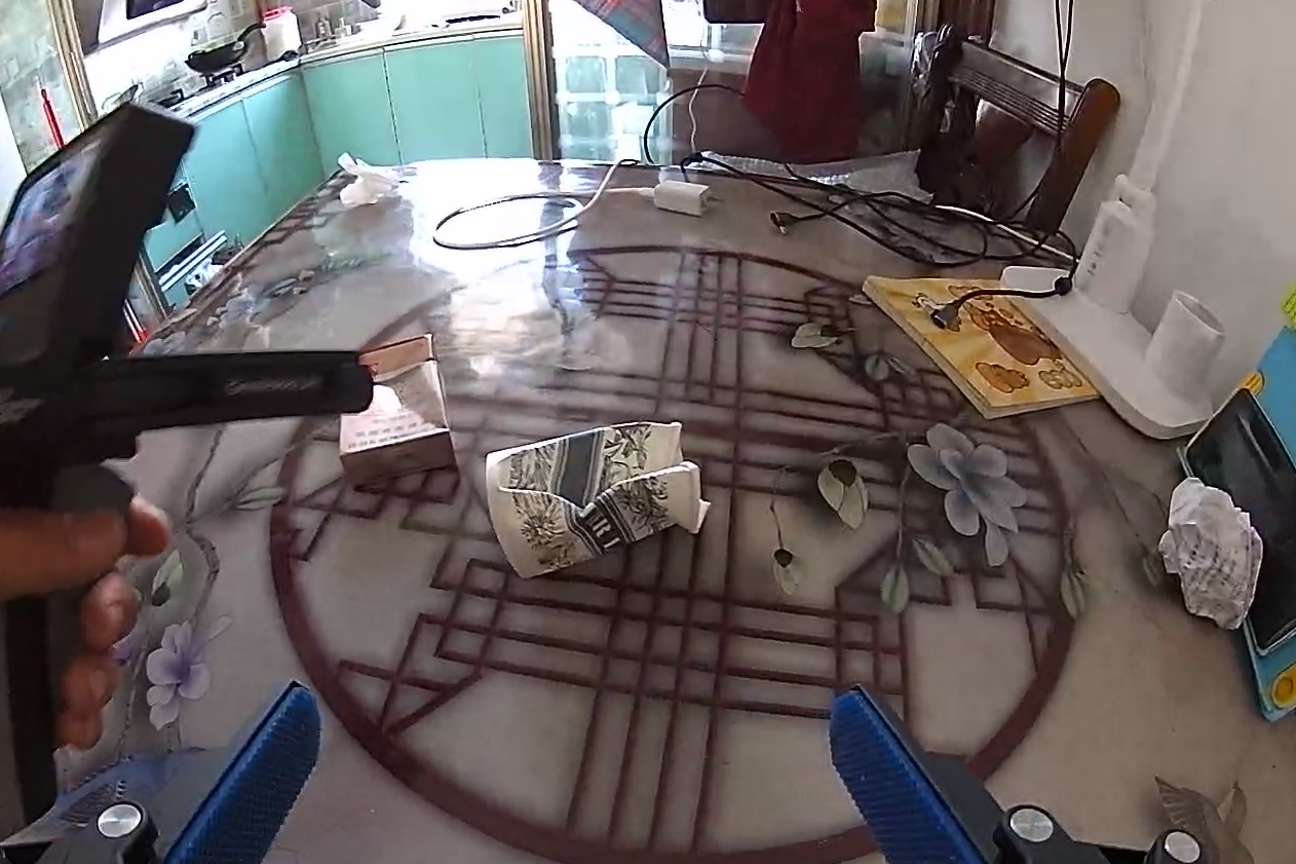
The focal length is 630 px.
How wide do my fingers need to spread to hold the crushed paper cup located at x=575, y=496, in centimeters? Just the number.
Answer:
4.9
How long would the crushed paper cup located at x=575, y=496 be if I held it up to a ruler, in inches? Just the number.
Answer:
3.0
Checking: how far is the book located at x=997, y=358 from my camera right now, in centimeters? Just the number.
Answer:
34.8
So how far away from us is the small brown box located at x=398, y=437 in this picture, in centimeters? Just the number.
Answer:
29.3
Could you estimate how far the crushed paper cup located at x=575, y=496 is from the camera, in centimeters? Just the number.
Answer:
24.8
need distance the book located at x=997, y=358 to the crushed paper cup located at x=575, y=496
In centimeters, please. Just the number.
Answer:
31.8
